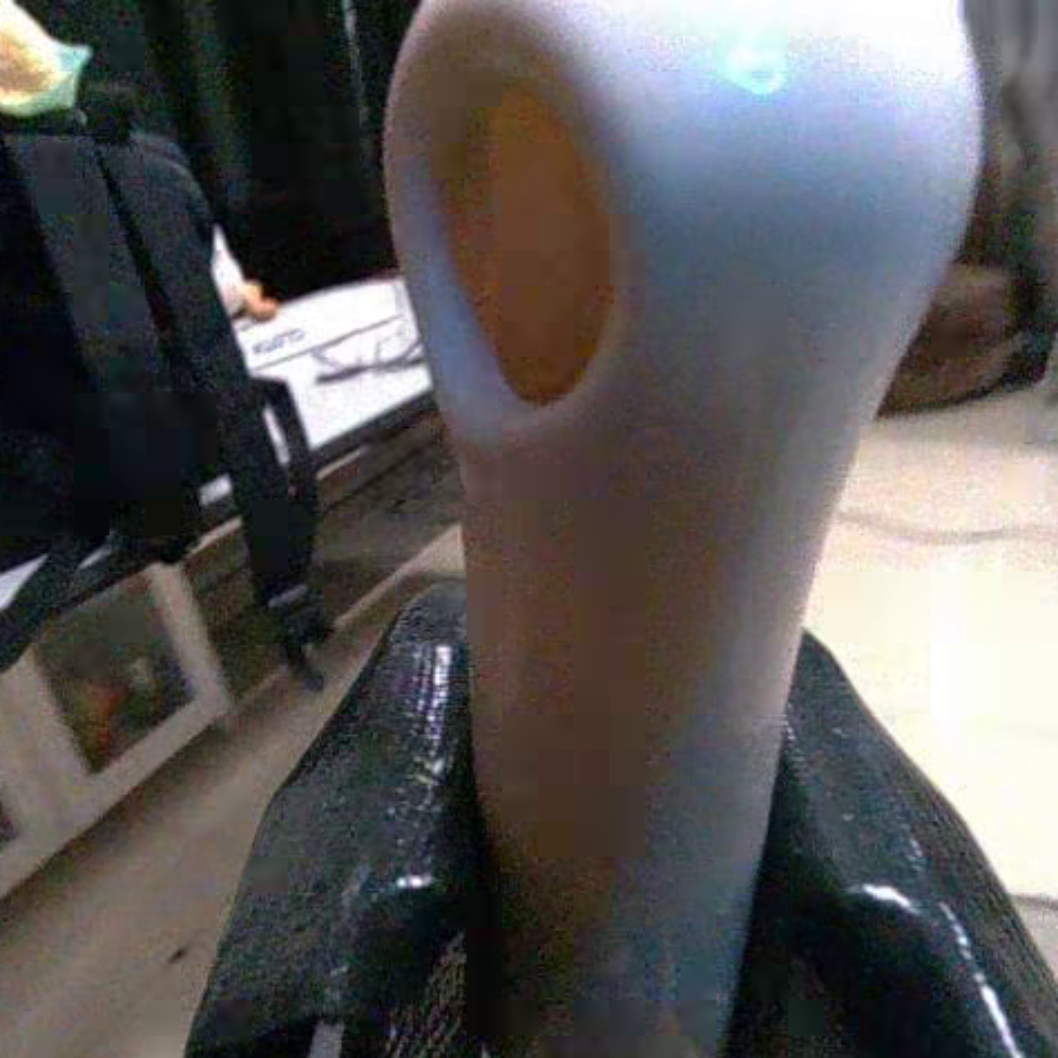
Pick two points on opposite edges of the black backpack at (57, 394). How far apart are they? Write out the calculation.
Physical size ≈ 24.9 cm
Edge pixels: (52, 118), (61, 609)
Apparent size = √((61 - 52)² + (609 - 118)²) = 491 px
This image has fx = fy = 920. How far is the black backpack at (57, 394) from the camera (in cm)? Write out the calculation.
Depth = focal length · physical size / apparent size = 920 · 24.9 / 491 = 46.7 cm
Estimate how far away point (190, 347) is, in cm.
46.9
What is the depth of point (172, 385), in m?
0.467
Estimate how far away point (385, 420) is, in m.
0.723
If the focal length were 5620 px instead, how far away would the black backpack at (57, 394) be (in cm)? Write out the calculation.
Depth = focal length · physical size / apparent size = 5620 · 24.9 / 491 = 285.0 cm
